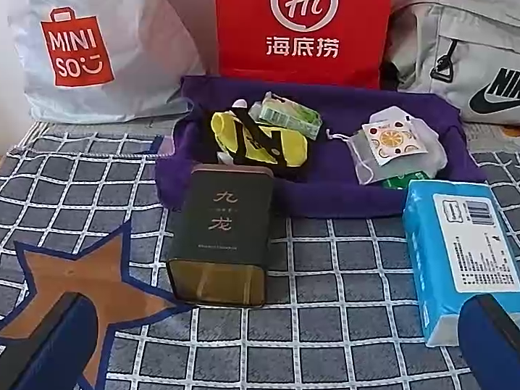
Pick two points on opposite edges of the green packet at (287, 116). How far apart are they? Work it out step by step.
Physical span ≈ 8.4 cm
Edges: (254, 104), (320, 128)
Span in pixels = sqrt((320 - 254)^2 + (128 - 104)^2) = 70 px
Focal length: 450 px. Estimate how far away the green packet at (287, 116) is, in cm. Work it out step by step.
Depth = focal length * physical span / span in pixels = 450 * 8.4 / 70 = 54.0 cm
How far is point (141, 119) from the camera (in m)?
0.587
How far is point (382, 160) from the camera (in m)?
0.502
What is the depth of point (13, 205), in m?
0.450
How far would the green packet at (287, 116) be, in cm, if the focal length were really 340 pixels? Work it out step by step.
Depth = focal length * physical span / span in pixels = 340 * 8.4 / 70 = 40.8 cm
